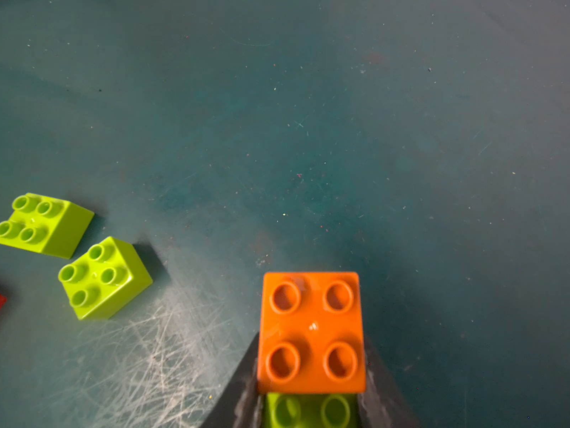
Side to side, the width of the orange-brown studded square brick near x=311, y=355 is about 3 centimetres.
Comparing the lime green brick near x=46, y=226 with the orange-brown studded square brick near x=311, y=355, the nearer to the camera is the orange-brown studded square brick.
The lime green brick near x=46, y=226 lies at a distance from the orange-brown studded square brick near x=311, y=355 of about 19 centimetres.
